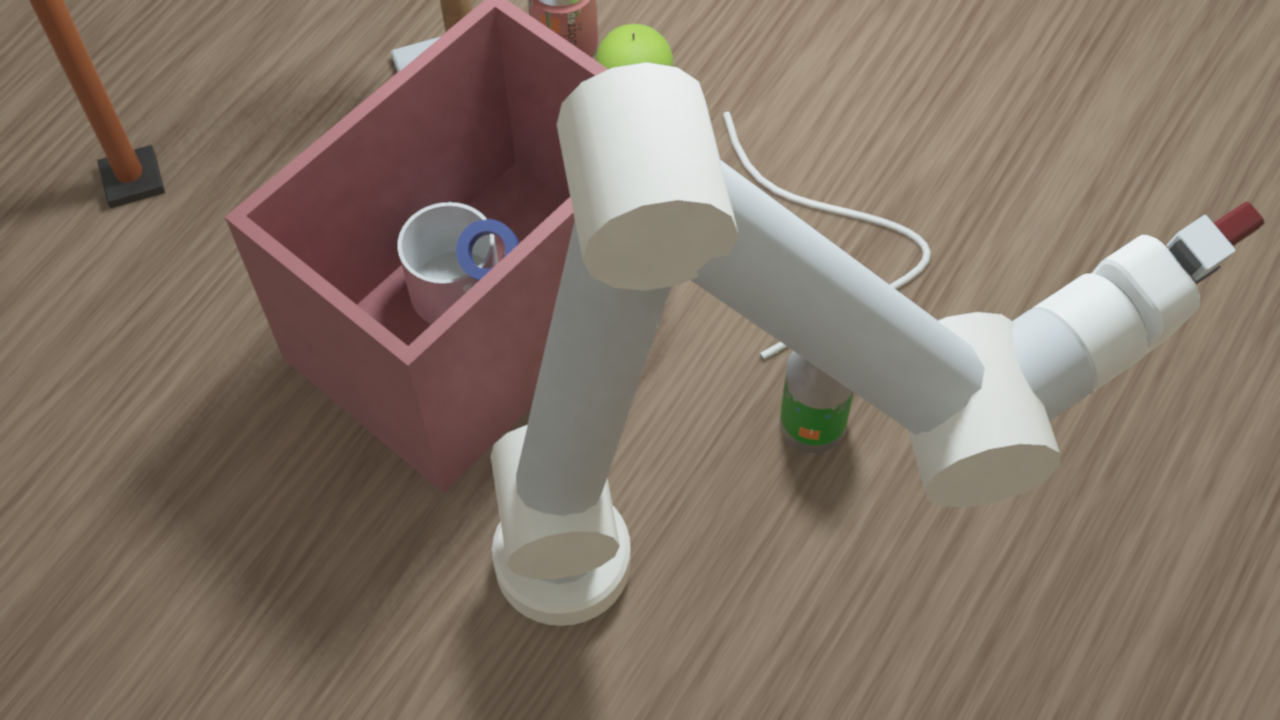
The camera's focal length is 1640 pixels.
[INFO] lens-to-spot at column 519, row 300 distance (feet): 4
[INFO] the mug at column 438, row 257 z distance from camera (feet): 5
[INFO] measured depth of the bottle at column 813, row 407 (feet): 4
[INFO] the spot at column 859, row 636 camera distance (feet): 4
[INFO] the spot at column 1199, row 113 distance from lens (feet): 5
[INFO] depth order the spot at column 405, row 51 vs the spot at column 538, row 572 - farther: spot at column 405, row 51
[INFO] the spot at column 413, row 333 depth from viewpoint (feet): 5
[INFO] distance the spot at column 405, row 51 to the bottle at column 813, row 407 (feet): 2
